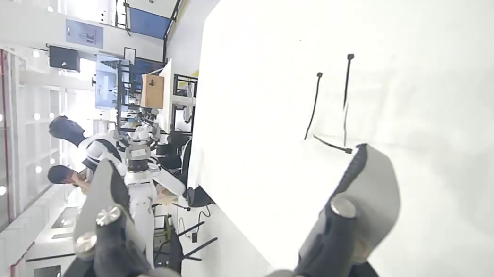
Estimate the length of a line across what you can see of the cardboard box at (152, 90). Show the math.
Physical size ≈ 28.9 cm
Edge pixels: (151, 107), (154, 74)
Apparent size = √((154 − 151)² + (107 − 74)²) = 33 px
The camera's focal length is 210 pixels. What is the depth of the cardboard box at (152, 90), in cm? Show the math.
Distance from the camera = focal length × physical size ÷ apparent size = 210 × 28.9 ÷ 33 = 183.9 cm
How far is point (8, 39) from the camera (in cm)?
413.8
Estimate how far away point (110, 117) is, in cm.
519.8
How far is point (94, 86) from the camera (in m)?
5.003
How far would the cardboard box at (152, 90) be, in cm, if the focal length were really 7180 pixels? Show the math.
Distance from the camera = focal length × physical size ÷ apparent size = 7180 × 28.9 ÷ 33 = 6287.9 cm
